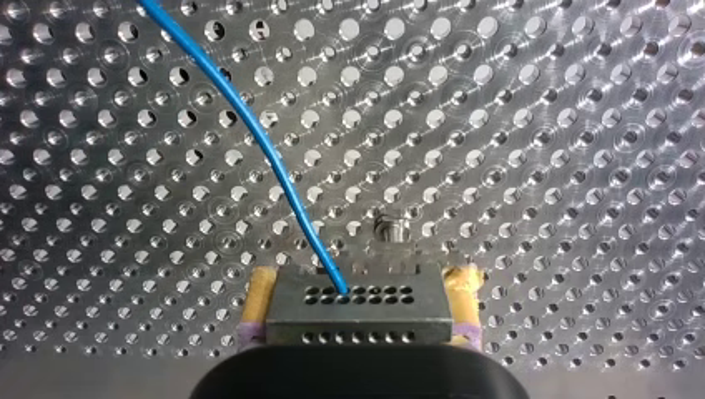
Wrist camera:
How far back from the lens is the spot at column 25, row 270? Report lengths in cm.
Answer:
about 31.6 centimetres
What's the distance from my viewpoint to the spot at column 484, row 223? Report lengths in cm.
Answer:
about 28.6 centimetres
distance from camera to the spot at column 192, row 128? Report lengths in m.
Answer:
about 0.269 metres
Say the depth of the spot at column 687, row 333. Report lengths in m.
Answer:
about 0.314 metres
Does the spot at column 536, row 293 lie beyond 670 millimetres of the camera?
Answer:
no
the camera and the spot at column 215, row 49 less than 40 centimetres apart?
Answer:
yes
